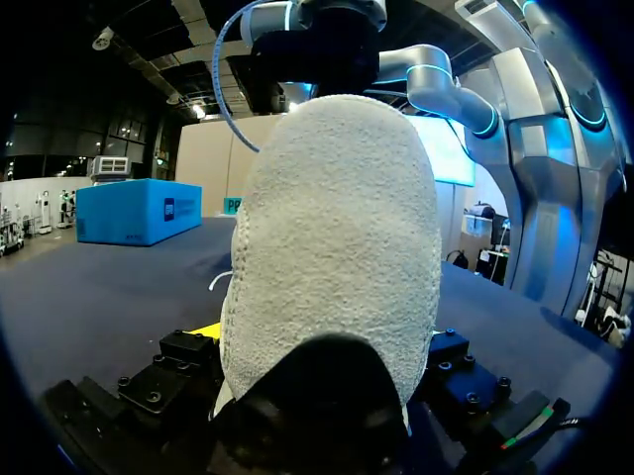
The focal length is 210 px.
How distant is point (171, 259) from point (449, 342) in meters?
0.364

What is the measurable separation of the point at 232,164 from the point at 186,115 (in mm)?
4439

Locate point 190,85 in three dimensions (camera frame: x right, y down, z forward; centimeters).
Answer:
(-329.6, -414.6, 360.6)

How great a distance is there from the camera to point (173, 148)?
14.691 feet

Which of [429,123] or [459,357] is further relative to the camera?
[429,123]

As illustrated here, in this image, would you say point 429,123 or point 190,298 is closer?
point 190,298

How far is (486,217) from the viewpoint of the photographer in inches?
81.33

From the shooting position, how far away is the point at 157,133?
4.033 meters

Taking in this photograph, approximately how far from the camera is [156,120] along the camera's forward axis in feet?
12.721

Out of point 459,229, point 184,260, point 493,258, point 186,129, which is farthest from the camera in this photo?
point 459,229

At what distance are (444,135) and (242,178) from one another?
7.213ft

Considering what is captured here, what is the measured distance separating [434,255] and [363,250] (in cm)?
2.3

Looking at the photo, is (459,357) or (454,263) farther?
(454,263)

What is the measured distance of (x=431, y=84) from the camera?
0.320 m

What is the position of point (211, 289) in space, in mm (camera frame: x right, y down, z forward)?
(-115, 52, 208)

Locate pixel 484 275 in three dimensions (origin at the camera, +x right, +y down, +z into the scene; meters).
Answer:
(1.951, 0.383, 1.809)

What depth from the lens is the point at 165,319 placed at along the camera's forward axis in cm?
13.7

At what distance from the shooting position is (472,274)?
0.321 metres

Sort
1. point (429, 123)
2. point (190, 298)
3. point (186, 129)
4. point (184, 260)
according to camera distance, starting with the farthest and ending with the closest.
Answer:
1. point (186, 129)
2. point (429, 123)
3. point (184, 260)
4. point (190, 298)

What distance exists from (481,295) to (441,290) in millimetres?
70

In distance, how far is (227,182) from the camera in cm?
225.1

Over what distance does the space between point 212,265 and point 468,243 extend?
303.2 cm

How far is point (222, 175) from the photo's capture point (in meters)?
2.235
